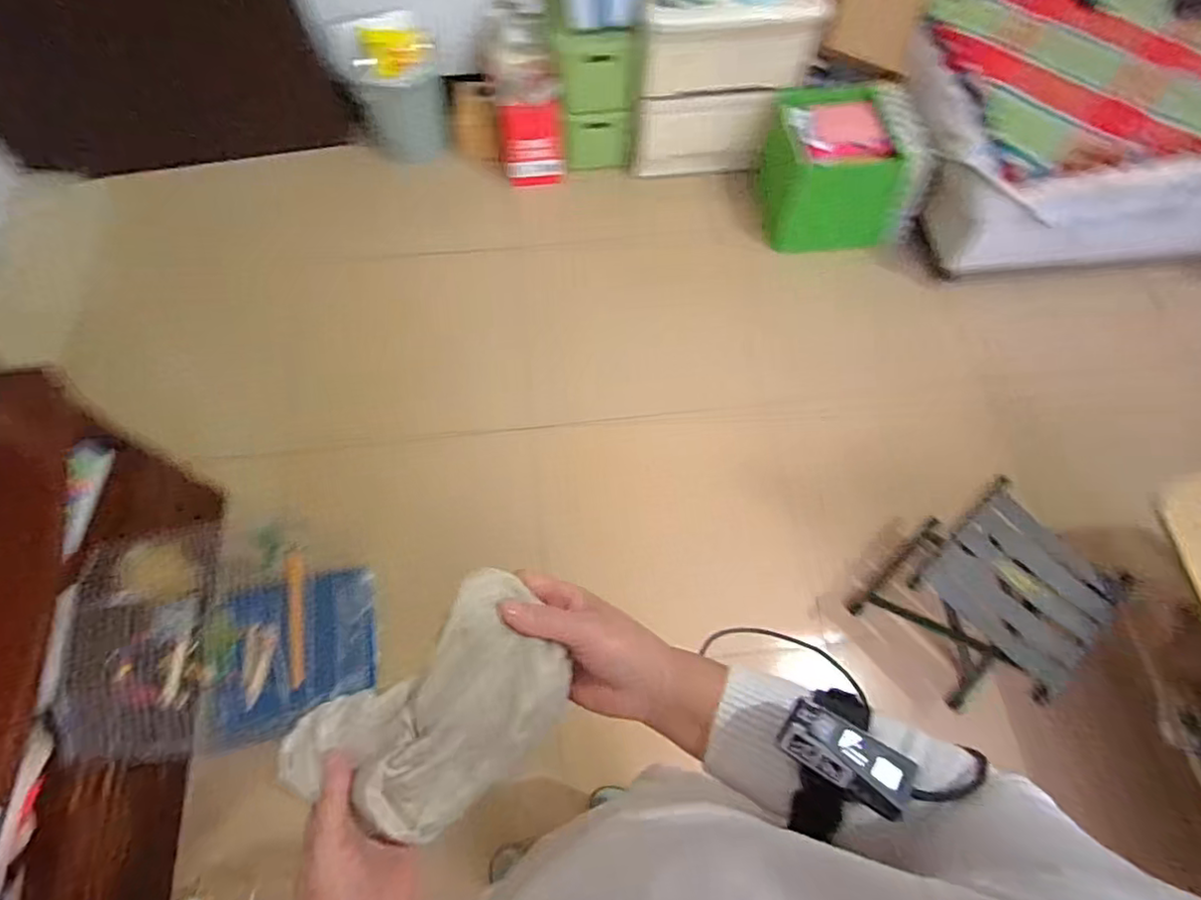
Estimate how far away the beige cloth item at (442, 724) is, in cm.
38.6
